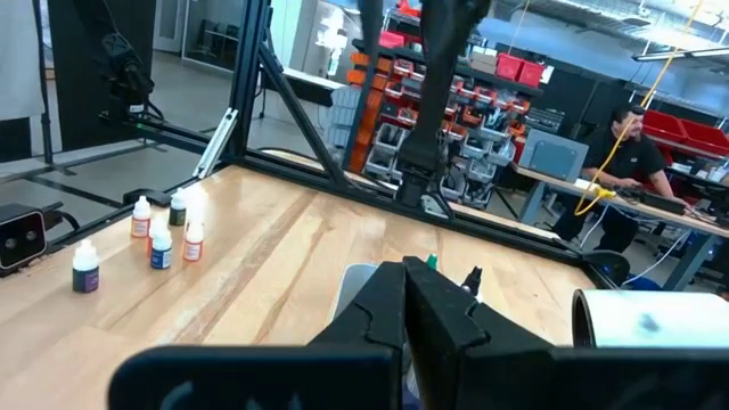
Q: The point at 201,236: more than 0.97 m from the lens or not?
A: no
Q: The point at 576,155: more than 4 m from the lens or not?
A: no
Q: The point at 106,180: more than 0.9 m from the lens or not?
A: yes
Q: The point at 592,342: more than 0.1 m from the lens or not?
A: yes
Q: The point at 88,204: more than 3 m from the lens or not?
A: no
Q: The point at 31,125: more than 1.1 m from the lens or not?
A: yes
